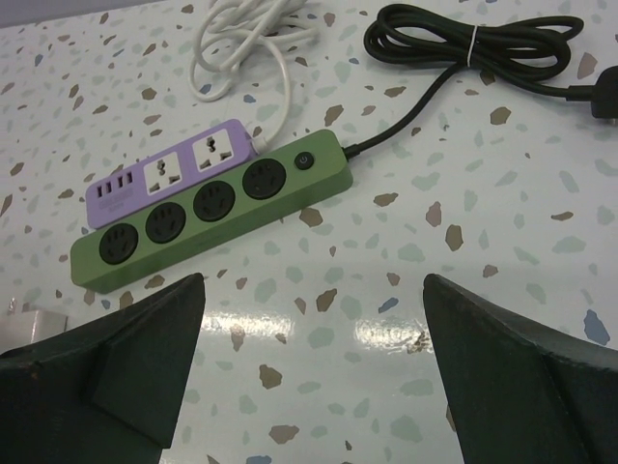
Between the green power strip at [303, 173] and the purple power strip at [219, 149], the physically larger object is the green power strip.
The green power strip at [303, 173] is approximately 2 inches in width.
Seen from the camera, the purple power strip at [219, 149] lies at a depth of 13 inches.
